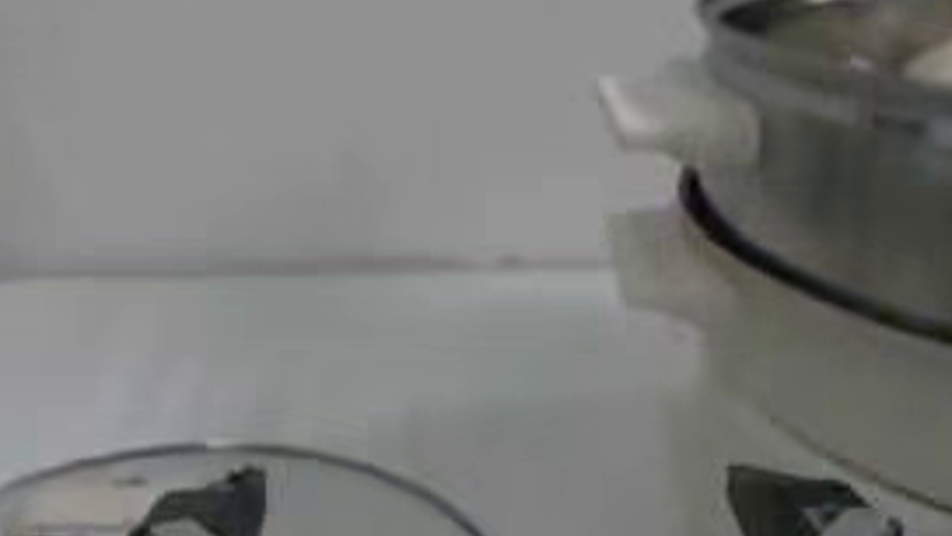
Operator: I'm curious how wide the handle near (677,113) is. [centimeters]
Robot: About 4.8 cm
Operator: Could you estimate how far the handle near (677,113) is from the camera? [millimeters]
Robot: About 379 mm
